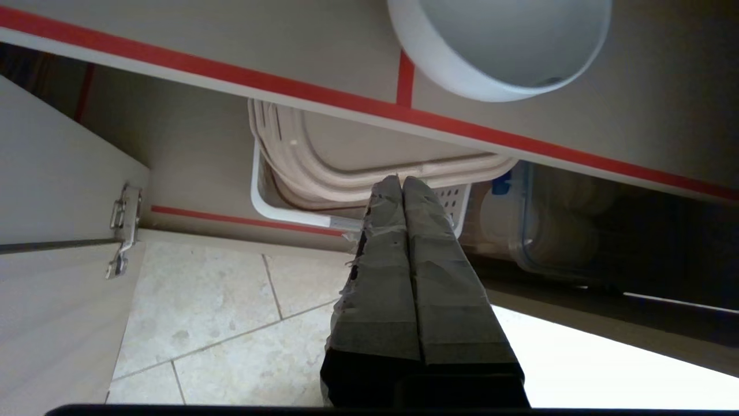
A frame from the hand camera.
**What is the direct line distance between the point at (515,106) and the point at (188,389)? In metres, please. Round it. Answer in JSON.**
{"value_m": 0.64}

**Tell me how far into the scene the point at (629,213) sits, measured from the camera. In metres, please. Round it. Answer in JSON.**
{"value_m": 0.55}

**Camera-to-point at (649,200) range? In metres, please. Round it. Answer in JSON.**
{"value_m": 0.56}

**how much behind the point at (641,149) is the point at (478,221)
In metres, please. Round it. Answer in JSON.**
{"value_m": 0.29}

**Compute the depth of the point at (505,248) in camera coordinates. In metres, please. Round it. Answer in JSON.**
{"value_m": 0.52}

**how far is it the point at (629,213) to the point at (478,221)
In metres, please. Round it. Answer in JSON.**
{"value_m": 0.22}

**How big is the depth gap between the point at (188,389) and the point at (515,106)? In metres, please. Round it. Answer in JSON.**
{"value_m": 0.36}

